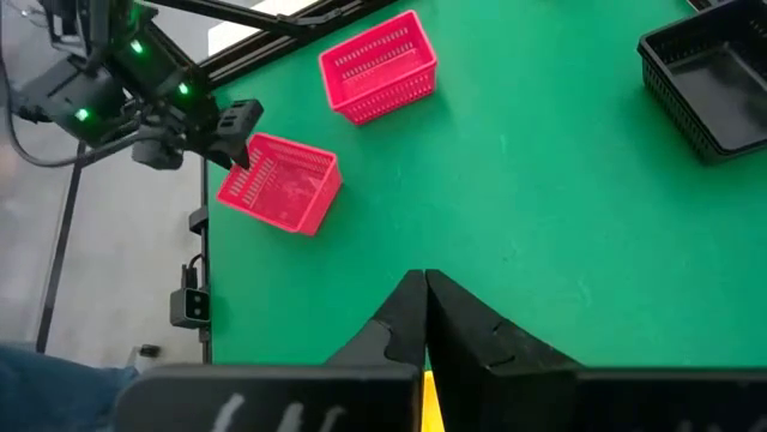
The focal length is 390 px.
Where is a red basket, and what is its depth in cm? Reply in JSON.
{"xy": [379, 67], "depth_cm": 58.6}
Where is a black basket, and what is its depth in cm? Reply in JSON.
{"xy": [704, 54], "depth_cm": 42.3}
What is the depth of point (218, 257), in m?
0.558
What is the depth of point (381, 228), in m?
0.488
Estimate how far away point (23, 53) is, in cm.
34.0
